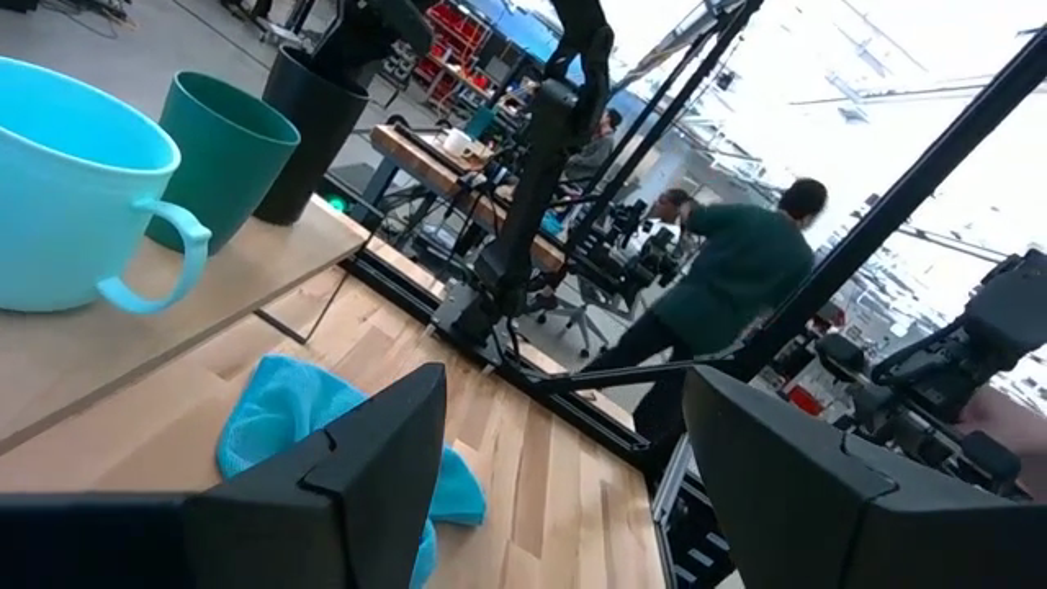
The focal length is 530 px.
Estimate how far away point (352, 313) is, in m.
0.719
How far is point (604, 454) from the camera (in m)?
0.838
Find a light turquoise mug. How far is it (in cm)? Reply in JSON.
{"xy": [56, 211], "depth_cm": 21.8}
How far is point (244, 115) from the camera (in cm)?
37.2
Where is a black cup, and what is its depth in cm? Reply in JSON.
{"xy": [321, 103], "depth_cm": 40.9}
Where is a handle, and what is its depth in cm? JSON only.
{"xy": [193, 234], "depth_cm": 24.4}
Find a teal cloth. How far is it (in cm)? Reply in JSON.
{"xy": [296, 398], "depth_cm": 47.8}
